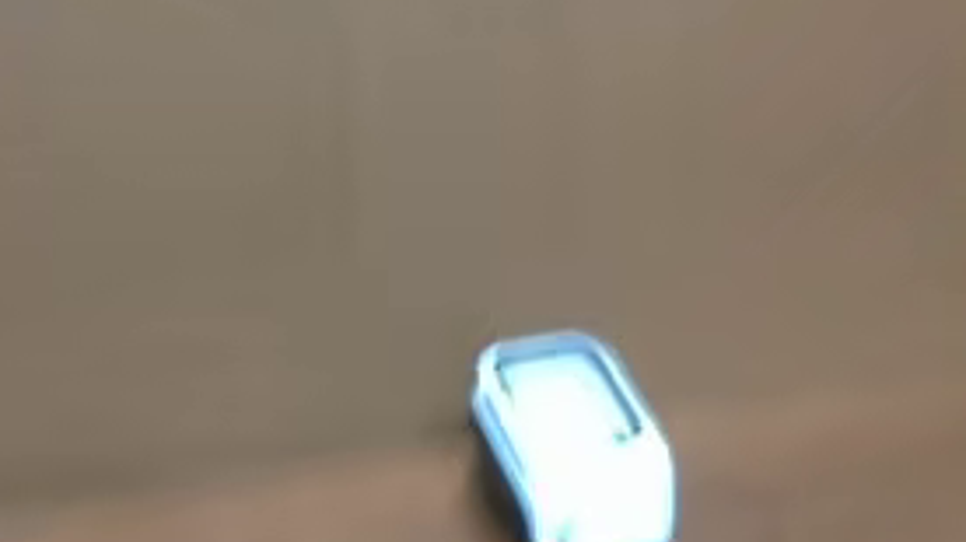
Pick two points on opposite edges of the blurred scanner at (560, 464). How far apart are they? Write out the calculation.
Actual size: about 9.8 cm
Edges: (504, 485), (659, 430)
Size in the image = sqrt((659 - 504)^2 + (485 - 430)^2) = 164 px
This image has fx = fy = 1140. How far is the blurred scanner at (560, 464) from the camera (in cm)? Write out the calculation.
Distance = focal length * actual size / size in the image = 1140 * 9.8 / 164 = 68.1 cm
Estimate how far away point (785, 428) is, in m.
0.810
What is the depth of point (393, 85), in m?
0.685
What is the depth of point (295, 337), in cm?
72.3
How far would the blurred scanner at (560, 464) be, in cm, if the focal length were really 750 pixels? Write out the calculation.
Distance = focal length * actual size / size in the image = 750 * 9.8 / 164 = 44.8 cm
